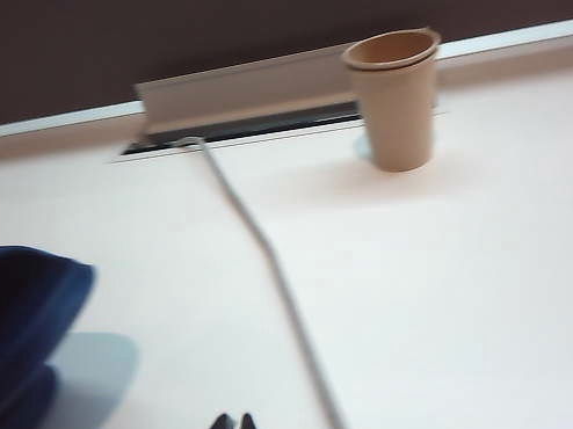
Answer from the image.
Point (x=387, y=57) sits 45.7 cm from the camera.
Between point (x=414, y=399) and point (x=312, y=60), the one lying at greater depth is point (x=312, y=60).
Point (x=289, y=304) lies at roughly 34.3 cm from the camera.
